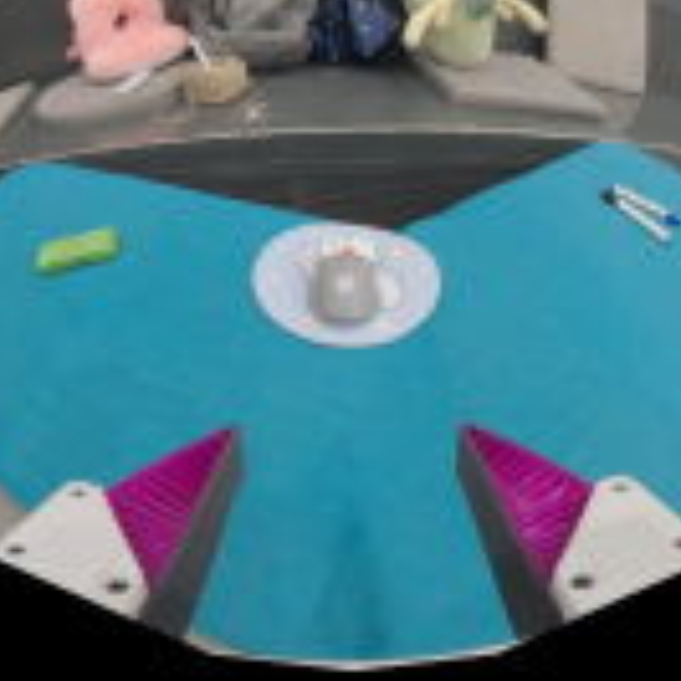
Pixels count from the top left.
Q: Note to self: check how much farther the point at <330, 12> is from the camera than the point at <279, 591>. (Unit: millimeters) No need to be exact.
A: The point at <330, 12> is 641 mm farther back.
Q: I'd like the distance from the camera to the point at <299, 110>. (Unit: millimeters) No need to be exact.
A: 811 mm or so.
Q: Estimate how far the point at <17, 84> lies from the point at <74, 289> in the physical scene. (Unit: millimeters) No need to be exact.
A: Around 1129 mm.
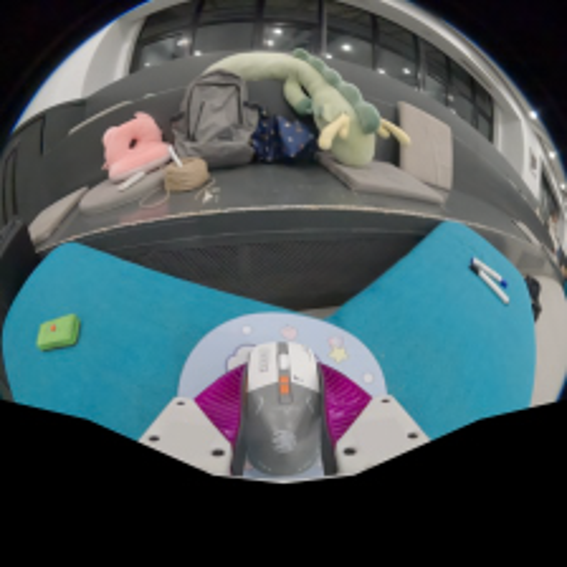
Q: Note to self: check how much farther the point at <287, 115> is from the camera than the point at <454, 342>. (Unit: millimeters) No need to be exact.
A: The point at <287, 115> is 530 mm farther back.
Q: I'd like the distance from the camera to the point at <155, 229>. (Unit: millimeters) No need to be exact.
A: 452 mm or so.
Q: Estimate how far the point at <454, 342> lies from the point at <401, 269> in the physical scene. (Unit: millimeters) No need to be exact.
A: Around 162 mm.
